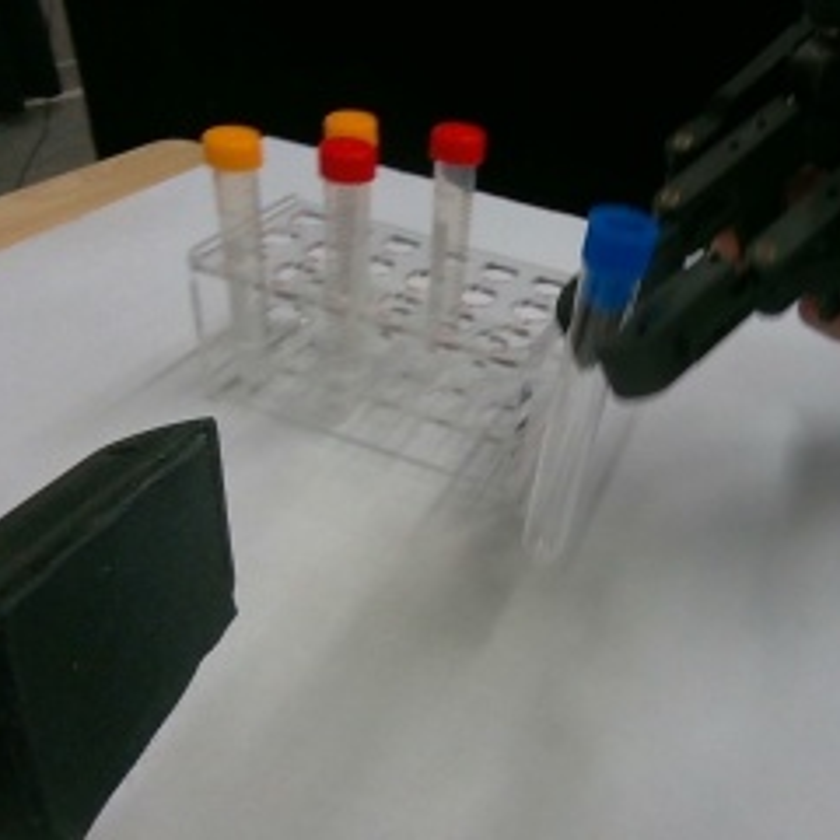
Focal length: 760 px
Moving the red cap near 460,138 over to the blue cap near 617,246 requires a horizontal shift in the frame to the right.
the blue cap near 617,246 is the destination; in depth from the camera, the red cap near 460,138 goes closer
